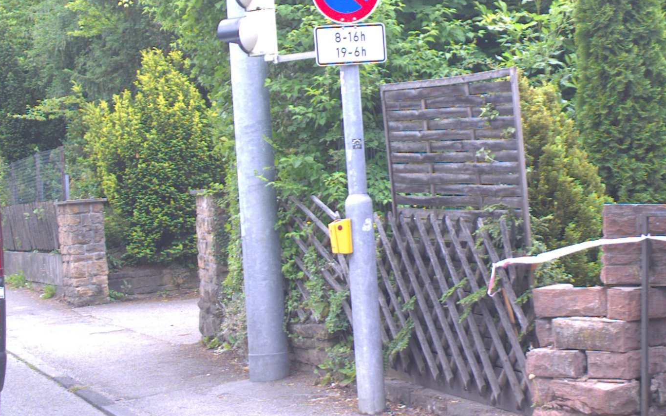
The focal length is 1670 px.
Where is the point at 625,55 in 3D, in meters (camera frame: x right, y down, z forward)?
(1.74, -0.90, 9.91)

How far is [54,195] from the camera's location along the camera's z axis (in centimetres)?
2317

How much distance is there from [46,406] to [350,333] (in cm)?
241

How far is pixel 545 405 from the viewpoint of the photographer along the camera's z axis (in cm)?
835

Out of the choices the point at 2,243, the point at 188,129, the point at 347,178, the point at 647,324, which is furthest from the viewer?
the point at 188,129

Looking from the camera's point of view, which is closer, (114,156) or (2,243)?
(2,243)

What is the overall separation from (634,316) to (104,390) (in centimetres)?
532

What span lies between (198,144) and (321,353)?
9.75 meters

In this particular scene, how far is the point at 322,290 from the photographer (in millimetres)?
11090

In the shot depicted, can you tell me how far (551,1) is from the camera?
487 inches

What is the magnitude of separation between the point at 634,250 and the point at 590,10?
8.62 ft

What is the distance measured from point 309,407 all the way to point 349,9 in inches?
99.7

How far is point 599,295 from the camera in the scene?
9174 millimetres

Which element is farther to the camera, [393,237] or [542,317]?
[393,237]

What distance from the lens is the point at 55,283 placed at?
2290 centimetres

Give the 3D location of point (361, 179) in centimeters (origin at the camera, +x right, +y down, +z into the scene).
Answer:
(19, -19, 1110)

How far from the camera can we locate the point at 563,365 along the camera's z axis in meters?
8.22

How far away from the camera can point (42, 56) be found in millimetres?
28289

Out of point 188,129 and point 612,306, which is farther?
point 188,129

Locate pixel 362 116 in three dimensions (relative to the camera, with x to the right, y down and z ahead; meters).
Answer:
(0.20, -0.60, 11.14)

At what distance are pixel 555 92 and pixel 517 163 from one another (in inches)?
74.0

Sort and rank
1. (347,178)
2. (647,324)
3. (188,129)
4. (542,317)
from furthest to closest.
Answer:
1. (188,129)
2. (347,178)
3. (542,317)
4. (647,324)

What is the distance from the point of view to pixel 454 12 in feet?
39.0
